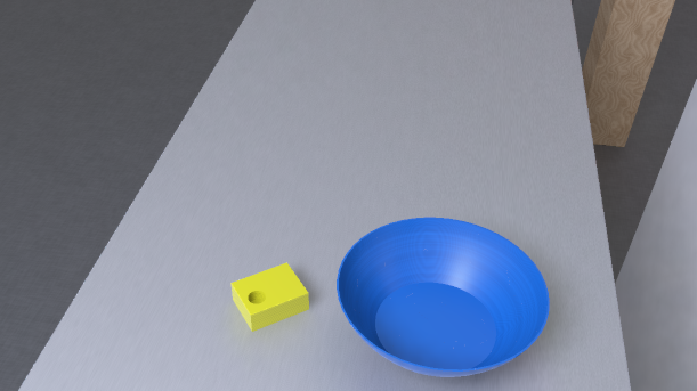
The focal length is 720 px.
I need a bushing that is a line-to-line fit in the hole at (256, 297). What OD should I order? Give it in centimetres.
2
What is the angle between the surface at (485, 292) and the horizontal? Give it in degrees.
51
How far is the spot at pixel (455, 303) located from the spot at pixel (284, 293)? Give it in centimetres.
18
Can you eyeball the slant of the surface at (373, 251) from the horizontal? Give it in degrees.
59
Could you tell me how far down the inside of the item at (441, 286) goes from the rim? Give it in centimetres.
6
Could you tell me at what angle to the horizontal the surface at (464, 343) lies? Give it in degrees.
0
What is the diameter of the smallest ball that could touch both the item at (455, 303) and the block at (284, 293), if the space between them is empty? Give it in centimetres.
4
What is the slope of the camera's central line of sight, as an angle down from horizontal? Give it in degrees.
39
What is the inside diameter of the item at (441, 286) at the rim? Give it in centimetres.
20
